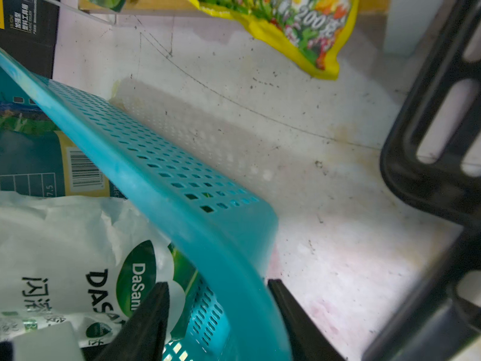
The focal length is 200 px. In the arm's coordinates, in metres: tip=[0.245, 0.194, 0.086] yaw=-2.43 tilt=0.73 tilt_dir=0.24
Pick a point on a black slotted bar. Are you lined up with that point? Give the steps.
Black slotted bar: pixel (445, 156)
Going straight down, the gripper lands at: (278, 236)
Offset right in the image ≈ 0.078 m
Offset up in the image ≈ 0.060 m
Image right, in the arm's axes = (cos(yaw), sin(yaw)) = (cos(-2.43), sin(-2.43)) = (-0.757, -0.653)
Image up, in the arm's axes = (-sin(yaw), cos(yaw)) = (0.653, -0.757)
Move = offset right * image right + offset up * image up = 0.078 * (-0.757, -0.653) + 0.060 * (0.653, -0.757) = (-0.020, -0.096) m
Goal = tip + move = (0.245, 0.194) + (-0.020, -0.096) = (0.225, 0.098) m
Distance to move = sqrt((-0.020)^2 + (-0.096)^2) = 0.098 m
Lined up (within 0.02 m)? 0.098 >= 0.02, so no
